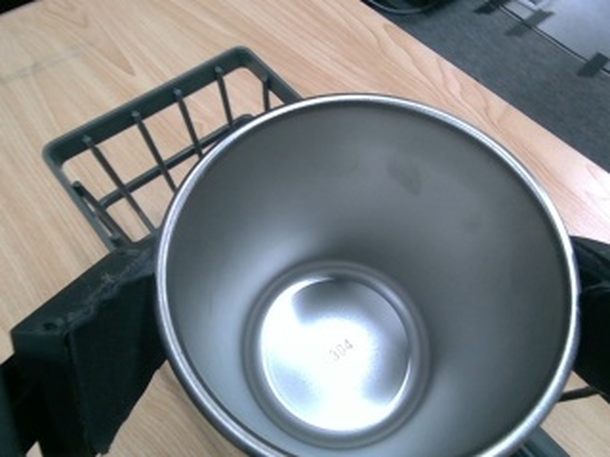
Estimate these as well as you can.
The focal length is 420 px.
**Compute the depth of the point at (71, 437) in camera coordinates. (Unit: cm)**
6.6 centimeters

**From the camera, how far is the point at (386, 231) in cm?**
10.9 centimeters

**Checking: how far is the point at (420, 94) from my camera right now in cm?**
30.4 centimeters

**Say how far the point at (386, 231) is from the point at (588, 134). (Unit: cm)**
129.9 centimeters

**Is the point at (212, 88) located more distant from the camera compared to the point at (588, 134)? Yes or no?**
no

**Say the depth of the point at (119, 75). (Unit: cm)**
31.3 centimeters

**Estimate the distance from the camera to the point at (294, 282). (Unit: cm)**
11.9 centimeters

